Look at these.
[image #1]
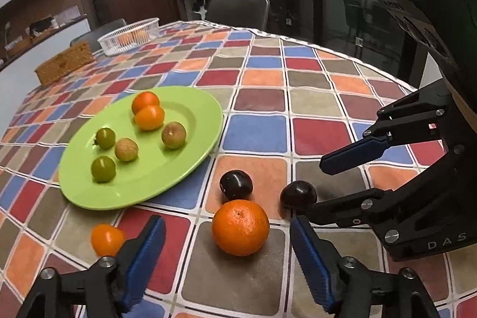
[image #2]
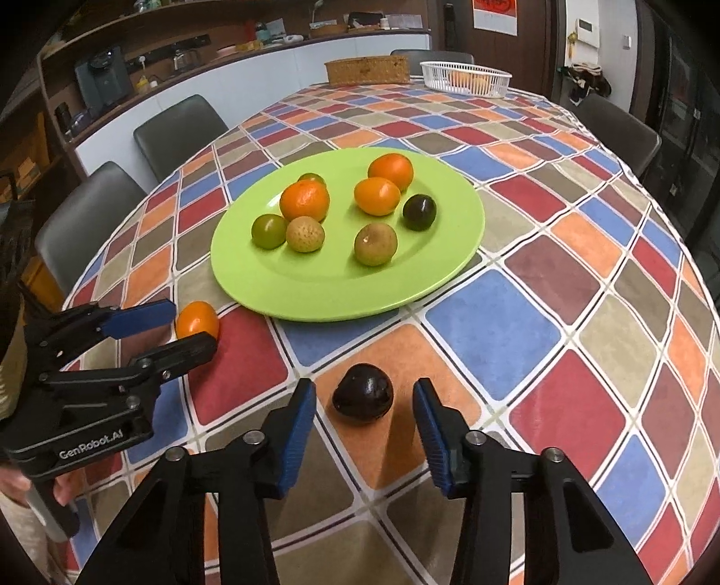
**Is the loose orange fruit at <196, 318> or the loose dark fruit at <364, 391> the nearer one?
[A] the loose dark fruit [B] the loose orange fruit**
A

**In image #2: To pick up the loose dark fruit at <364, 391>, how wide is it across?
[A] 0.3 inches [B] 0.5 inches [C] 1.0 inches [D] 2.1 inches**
C

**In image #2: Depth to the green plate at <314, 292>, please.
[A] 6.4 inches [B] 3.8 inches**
A

